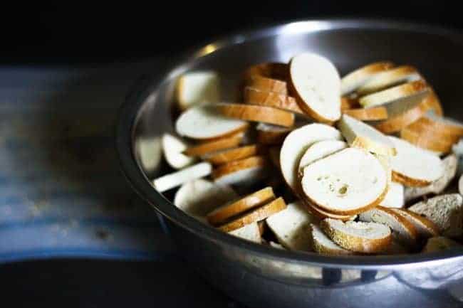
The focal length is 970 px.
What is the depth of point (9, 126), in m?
0.870
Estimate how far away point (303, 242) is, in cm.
64.7
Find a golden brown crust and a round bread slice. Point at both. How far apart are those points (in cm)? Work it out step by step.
Golden brown crust: at (256, 114), depth ≈ 69.1 cm
Round bread slice: at (345, 182), depth ≈ 63.4 cm
Gap in the image plane ≈ 7.4 cm
Depth gap = 69.1 − 63.4 = 5.7 cm
Total distance = √(gap in the image plane² + depth gap²) = √(7.4² + 5.7²) = 9.3 cm
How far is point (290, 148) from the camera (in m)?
0.666
